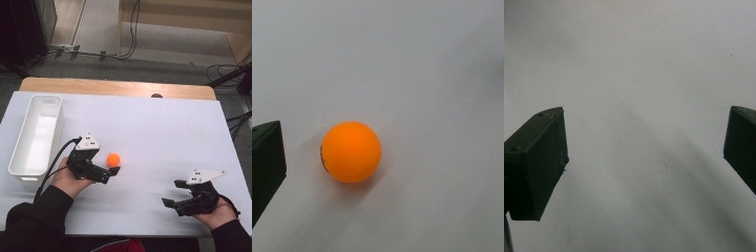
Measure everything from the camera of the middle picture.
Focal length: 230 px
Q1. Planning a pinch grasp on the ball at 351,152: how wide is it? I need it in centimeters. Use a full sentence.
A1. The estimated width of the ball at 351,152 is 4cm.

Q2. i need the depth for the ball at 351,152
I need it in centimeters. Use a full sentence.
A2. The distance from the camera to the ball at 351,152 is 14cm.

